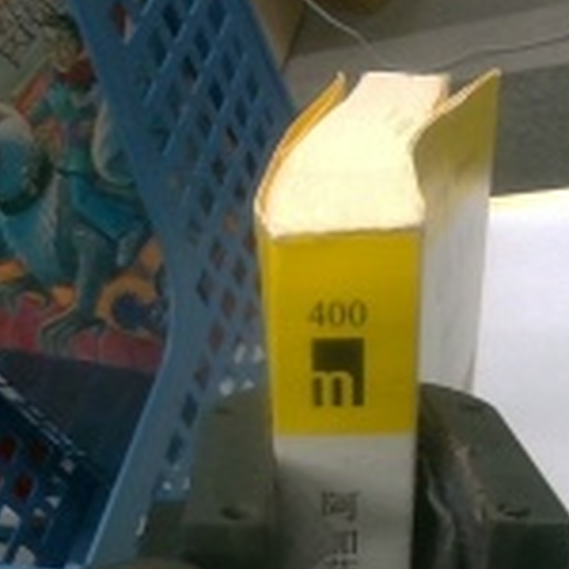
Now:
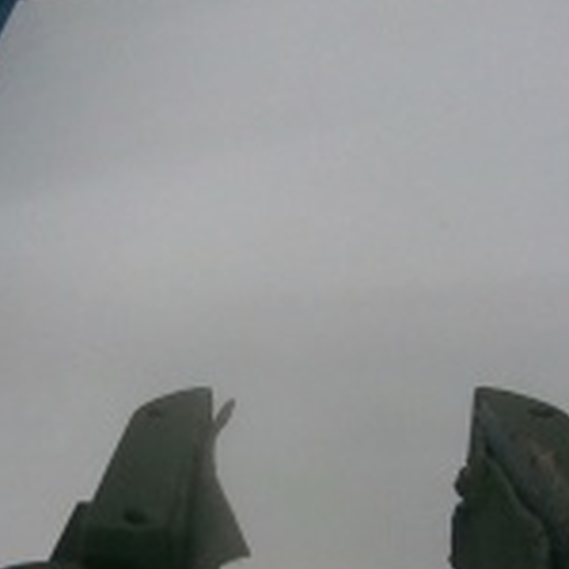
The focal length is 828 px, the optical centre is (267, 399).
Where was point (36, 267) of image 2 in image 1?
hidden
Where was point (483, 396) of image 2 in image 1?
on the gripper
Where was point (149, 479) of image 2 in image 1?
on the gripper
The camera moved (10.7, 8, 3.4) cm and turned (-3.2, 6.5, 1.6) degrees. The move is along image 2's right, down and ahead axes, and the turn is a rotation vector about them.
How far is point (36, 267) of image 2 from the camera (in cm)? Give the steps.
Same point in image 1: hidden, so can't triangulate
Depth ≈ 29.3 cm
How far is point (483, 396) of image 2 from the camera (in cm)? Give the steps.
Same point in image 1: it moves with the camera, so can't triangulate
Depth ≈ 9.9 cm
